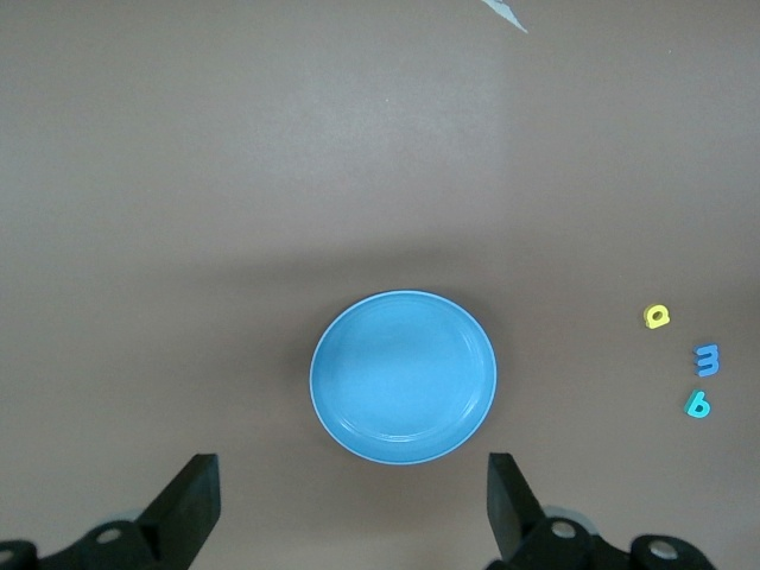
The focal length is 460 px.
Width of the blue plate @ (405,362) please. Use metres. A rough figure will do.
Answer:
roughly 0.20 metres
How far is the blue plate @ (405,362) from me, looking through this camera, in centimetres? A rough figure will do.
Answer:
roughly 50 centimetres
